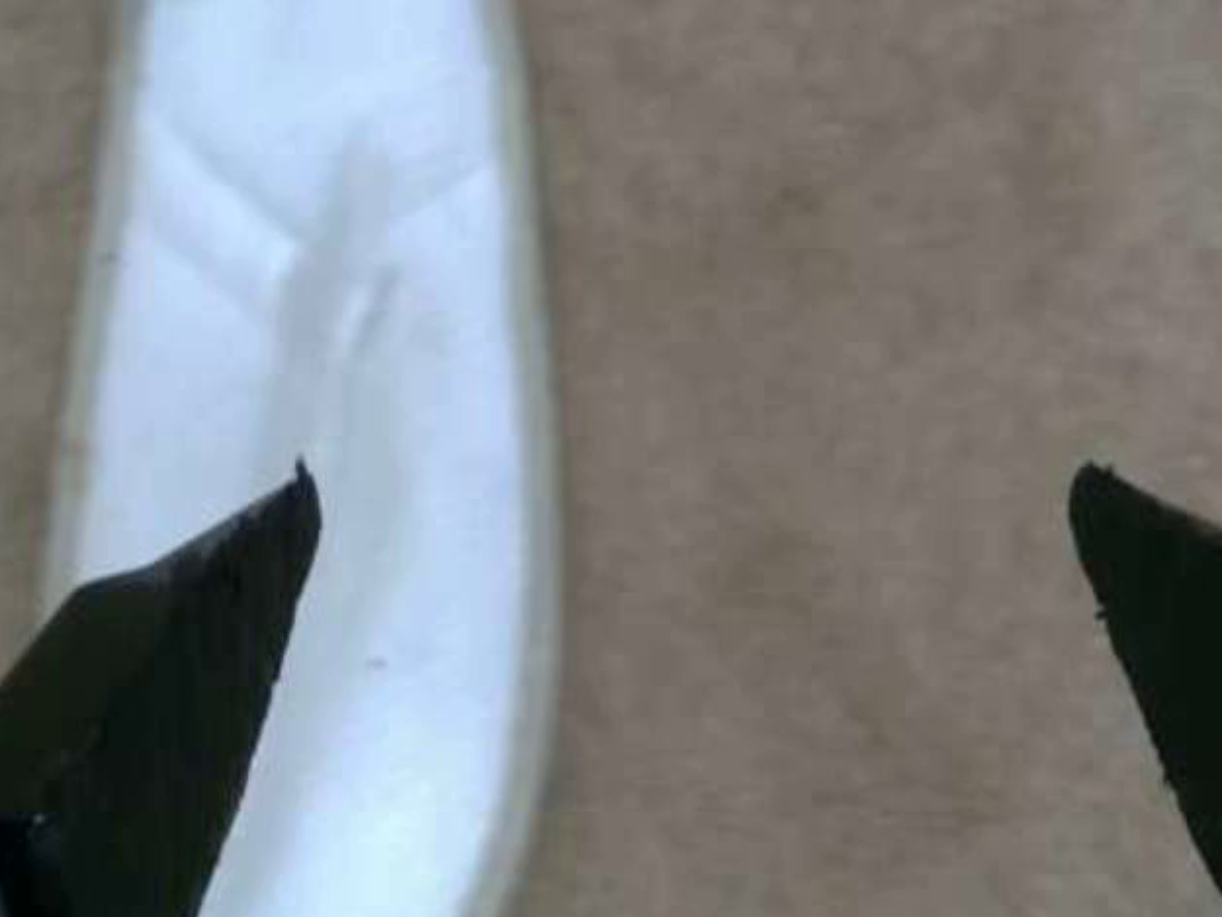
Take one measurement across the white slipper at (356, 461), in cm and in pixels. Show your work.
Physical size ≈ 11.0 cm
Endpoints: (61, 461), (552, 461)
Apparent size = 552 - 61 = 491 px
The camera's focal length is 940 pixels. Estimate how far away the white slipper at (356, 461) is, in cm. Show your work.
Distance from the camera = focal length · physical size / apparent size = 940 · 11.0 / 491 = 21.1 cm
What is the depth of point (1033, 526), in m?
0.249
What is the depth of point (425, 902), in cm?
21.3
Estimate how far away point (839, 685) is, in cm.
23.9
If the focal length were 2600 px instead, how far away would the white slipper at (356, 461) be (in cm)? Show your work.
Distance from the camera = focal length · physical size / apparent size = 2600 · 11.0 / 491 = 58.2 cm
